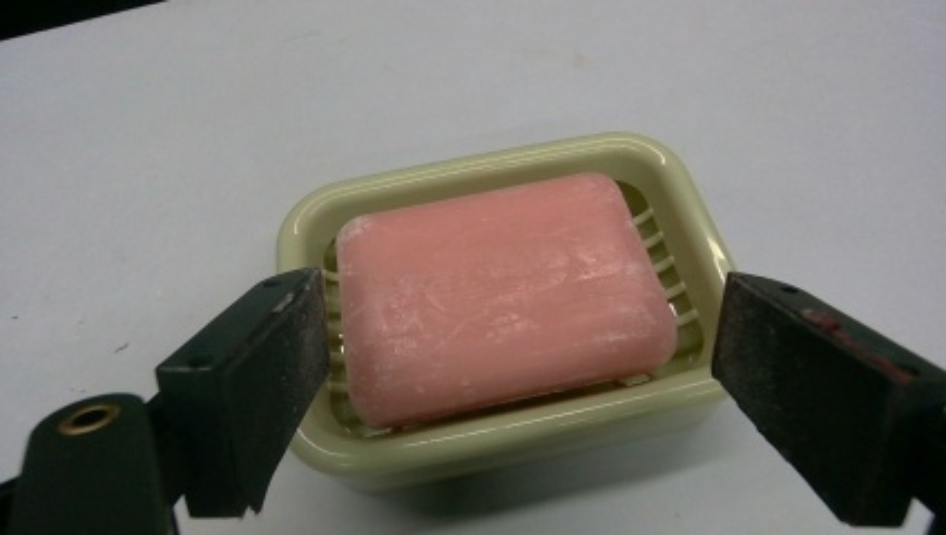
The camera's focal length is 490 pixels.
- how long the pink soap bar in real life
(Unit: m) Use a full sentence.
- The overall length of the pink soap bar works out to 0.073 meters.
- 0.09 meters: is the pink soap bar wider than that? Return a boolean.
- false
